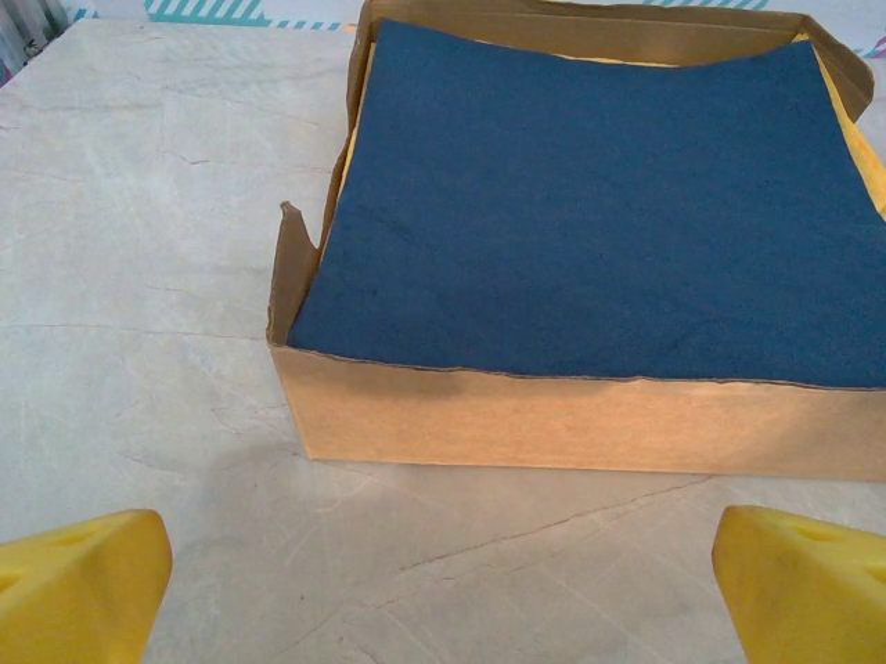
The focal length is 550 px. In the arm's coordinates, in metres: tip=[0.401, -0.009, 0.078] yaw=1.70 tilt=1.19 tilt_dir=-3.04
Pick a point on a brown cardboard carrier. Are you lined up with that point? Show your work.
Brown cardboard carrier: pixel (364, 411)
Where the gripper would land, going straight down: (428, 629)
Error right in the image ≈ -0.017 m
Error up in the image ≈ 0.042 m
Image right, in the arm's axes = (cos(yaw), sin(yaw)) = (cos(1.70), sin(1.70)) = (-0.129, 0.992)
Image up, in the arm's axes = (-sin(yaw), cos(yaw)) = (-0.992, -0.129)
Move = error right × image right + error up × image up = -0.017 × (-0.129, 0.992) + 0.042 × (-0.992, -0.129) = (-0.039, -0.022) m
Goal = tip + move = (0.401, -0.009) + (-0.039, -0.022) = (0.362, -0.031) m
Length of the move = √((-0.039)² + (-0.022)²) = 0.045 m
Lined up (within 0.02 m)? 0.045 ≥ 0.02, so no
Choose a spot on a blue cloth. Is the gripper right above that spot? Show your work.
Blue cloth: pixel (548, 215)
Where the gripper would land, going straight down: (428, 629)
Error right in the image ≈ 0.042 m
Error up in the image ≈ 0.125 m
Image right, in the arm's axes = (cos(yaw), sin(yaw)) = (cos(1.70), sin(1.70)) = (-0.129, 0.992)
Image up, in the arm's axes = (-sin(yaw), cos(yaw)) = (-0.992, -0.129)
Move = error right × image right + error up × image up = 0.042 × (-0.129, 0.992) + 0.125 × (-0.992, -0.129) = (-0.129, 0.026) m
Goal = tip + move = (0.401, -0.009) + (-0.129, 0.026) = (0.272, 0.017) m
Length of the move = √((-0.129)² + 0.026²) = 0.132 m
Lined up (within 0.02 m)? 0.132 ≥ 0.02, so no
